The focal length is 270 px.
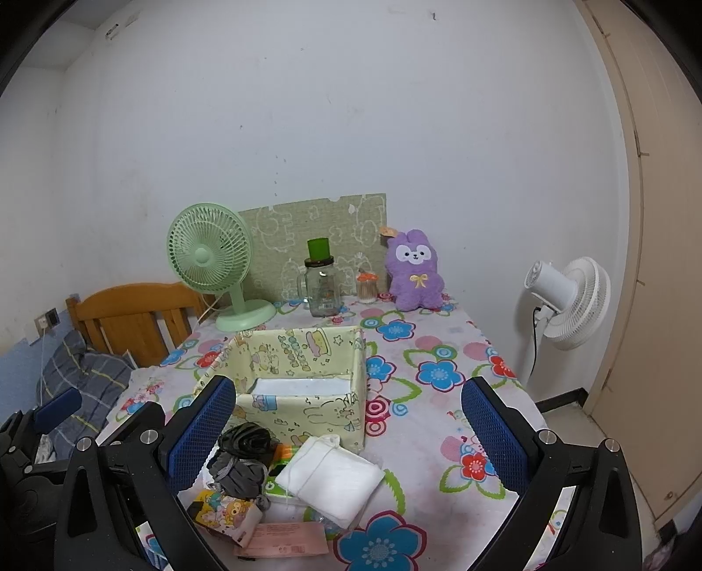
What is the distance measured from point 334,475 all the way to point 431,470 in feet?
0.372

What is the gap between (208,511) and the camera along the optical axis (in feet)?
0.598

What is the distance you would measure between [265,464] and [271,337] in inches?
7.61

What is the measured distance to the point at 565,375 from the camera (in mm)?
924

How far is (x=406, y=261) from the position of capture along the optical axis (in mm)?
647

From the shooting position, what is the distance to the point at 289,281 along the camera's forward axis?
30.78 inches

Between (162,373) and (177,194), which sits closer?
(162,373)

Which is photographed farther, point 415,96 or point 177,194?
point 177,194

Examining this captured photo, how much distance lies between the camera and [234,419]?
0.272 m

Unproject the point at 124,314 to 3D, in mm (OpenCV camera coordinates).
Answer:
(-889, 54, 794)

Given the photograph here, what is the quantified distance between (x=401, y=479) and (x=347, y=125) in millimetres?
765

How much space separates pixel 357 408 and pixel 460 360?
253mm

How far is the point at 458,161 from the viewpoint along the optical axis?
64.4cm

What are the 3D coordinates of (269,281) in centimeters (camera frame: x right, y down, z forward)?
(-23.7, -5.8, 78.1)

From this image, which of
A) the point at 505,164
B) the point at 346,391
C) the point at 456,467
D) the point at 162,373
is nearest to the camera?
the point at 456,467

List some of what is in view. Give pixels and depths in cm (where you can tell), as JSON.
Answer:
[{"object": "black crumpled bag", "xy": [245, 437], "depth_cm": 22.1}, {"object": "cartoon tissue pack", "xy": [224, 512], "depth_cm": 18.2}, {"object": "white floor fan", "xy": [571, 301], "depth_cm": 56.9}, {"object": "pink card", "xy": [285, 538]}, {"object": "grey drawstring pouch", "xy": [237, 475], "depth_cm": 22.3}, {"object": "white cloth pouch", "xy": [331, 477], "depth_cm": 21.1}]

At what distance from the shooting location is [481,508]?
18.7 centimetres

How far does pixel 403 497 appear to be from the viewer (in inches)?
8.70
